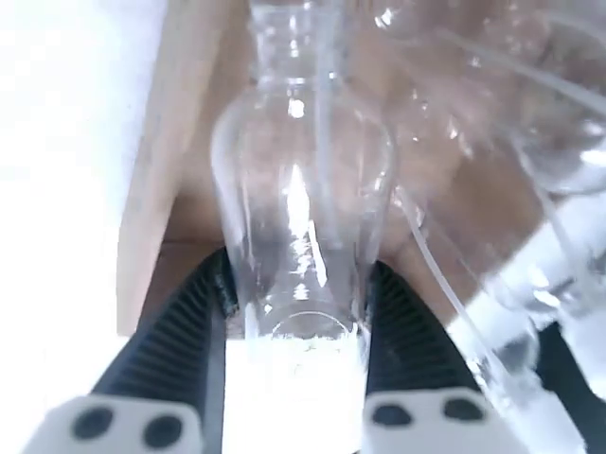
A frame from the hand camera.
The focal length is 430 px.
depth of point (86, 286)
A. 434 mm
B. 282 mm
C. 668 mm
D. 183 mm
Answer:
D
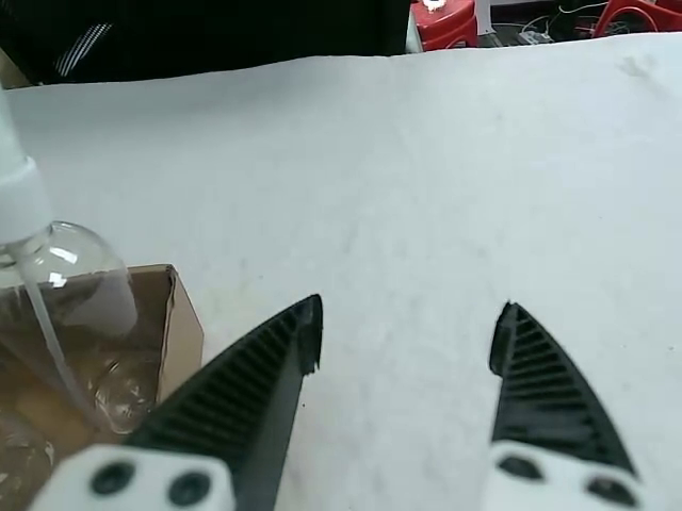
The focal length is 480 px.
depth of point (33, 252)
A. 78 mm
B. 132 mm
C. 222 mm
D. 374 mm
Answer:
B
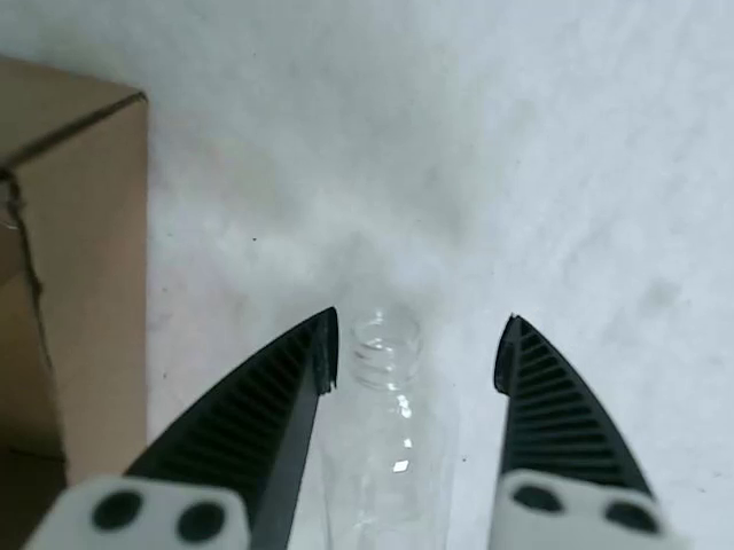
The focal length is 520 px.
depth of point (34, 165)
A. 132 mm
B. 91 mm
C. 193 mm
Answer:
B
